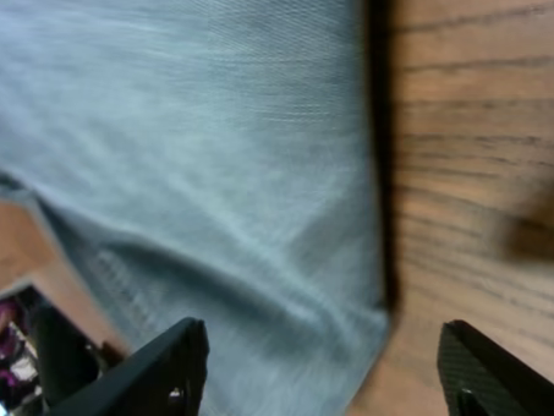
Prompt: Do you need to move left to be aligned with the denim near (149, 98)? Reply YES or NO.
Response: YES

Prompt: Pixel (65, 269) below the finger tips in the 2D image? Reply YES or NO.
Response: NO.

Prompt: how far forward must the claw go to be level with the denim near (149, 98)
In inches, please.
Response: Looks like 3 in.

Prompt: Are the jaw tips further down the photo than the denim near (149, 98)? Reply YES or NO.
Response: YES.

